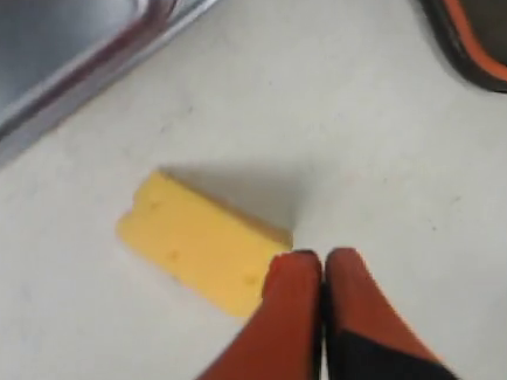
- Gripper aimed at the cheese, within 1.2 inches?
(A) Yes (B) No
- (B) No
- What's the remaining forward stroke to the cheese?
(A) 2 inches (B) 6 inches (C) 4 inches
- (C) 4 inches
